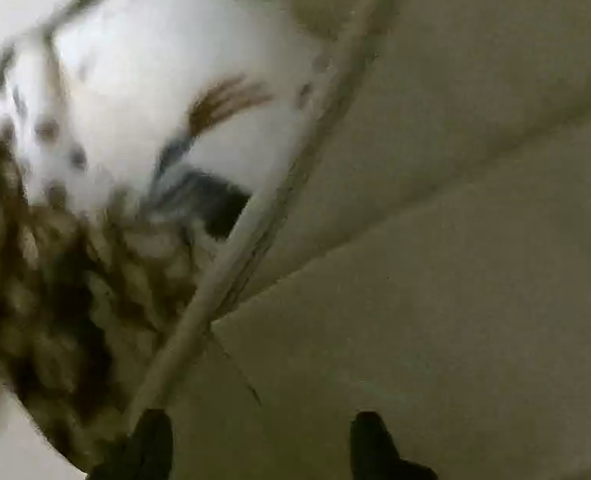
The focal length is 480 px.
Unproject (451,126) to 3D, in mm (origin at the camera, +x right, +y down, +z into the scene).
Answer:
(37, -27, 106)

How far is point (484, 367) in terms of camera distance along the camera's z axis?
10.9 centimetres

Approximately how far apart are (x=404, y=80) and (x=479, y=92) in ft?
0.060

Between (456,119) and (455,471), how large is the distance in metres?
0.091

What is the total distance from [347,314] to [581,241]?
0.062 meters

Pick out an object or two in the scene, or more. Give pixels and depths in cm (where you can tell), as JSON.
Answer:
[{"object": "bedspread", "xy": [109, 124]}, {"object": "cream garment", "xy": [574, 240], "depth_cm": 9.8}]

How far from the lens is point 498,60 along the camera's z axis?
99 millimetres

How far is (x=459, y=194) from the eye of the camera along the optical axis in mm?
108

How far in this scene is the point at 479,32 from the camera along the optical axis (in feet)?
0.328

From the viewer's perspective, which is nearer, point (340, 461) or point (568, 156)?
point (568, 156)

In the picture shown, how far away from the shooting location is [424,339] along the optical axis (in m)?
0.114

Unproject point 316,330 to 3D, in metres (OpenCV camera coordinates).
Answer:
(0.006, 0.024, 0.125)

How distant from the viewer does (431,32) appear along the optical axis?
0.344ft

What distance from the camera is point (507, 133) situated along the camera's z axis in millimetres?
101

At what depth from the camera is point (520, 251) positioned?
103 mm

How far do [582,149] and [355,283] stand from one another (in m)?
0.066
